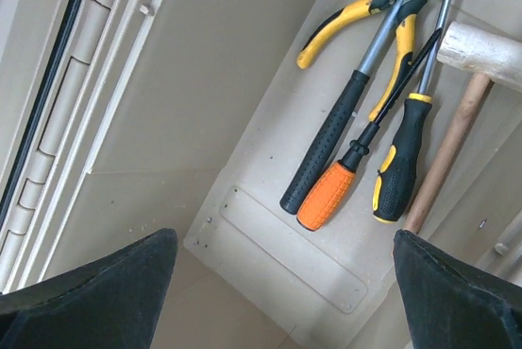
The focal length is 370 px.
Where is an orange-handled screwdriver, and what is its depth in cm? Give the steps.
Pixel: (332, 186)
Edge pixels: (305, 226), (441, 29)
Size in the image = sqrt((441 - 305)^2 + (226 - 29)^2) = 239 px
True size ≈ 18.5 cm
Depth = focal length * true size / size in the image = 370 * 18.5 / 239 = 28.6 cm
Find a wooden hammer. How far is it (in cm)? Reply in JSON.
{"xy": [502, 61], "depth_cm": 25.0}
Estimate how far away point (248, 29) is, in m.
0.26
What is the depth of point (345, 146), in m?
0.32
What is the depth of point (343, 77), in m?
0.31
